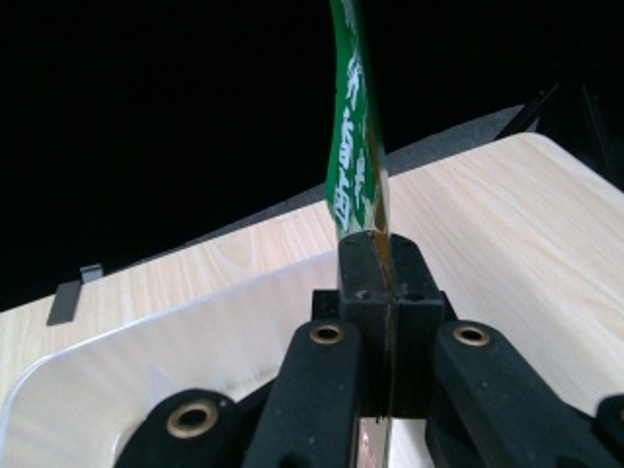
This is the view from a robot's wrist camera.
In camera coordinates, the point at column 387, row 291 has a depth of 7.9 centimetres.
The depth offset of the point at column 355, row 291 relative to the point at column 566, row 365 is -20.8 centimetres.
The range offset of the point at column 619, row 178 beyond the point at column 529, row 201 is 88.0 centimetres.
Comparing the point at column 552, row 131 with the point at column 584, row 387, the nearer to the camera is the point at column 584, row 387.
